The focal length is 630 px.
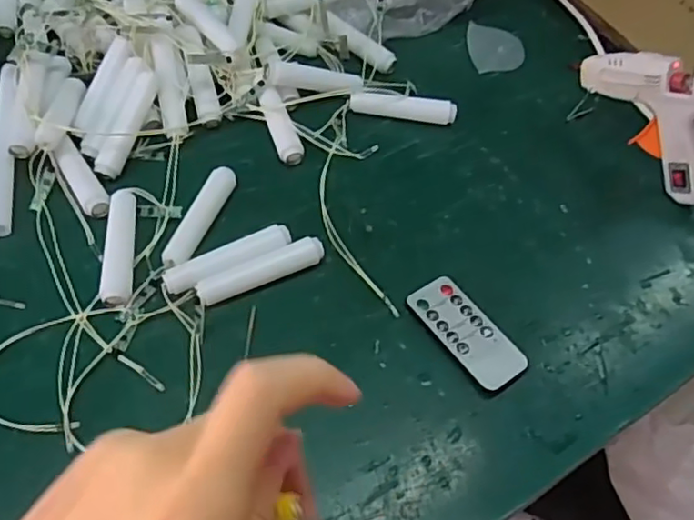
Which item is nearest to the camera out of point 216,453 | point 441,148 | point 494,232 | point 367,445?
point 216,453

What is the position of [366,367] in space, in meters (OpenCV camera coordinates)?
(0.012, 0.068, 0.403)

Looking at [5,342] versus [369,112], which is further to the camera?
[369,112]

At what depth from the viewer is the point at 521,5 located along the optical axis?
0.681 metres

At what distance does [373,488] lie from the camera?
35.8cm

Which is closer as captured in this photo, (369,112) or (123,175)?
(123,175)

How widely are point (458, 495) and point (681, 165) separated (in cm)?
32.1

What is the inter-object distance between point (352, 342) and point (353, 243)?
81 mm

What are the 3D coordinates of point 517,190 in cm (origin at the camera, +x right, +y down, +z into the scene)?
(13.8, -5.6, 51.3)

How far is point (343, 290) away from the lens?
0.437m

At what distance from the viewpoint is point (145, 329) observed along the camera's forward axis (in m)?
0.403

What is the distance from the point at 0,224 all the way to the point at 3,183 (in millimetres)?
36

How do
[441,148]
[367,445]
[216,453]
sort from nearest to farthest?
[216,453]
[367,445]
[441,148]

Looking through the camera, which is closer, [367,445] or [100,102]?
[367,445]

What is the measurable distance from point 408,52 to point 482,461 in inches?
15.64

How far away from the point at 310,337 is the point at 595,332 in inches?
7.74

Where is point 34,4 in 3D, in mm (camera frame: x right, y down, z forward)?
(-296, -242, 594)

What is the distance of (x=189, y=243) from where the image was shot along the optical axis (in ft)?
1.445

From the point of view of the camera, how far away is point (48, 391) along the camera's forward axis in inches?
14.64

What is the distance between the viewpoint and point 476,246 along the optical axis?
466 mm

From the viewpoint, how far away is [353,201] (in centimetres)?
48.6

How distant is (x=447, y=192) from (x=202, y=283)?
207 millimetres

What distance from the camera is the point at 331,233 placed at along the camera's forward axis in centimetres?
46.6
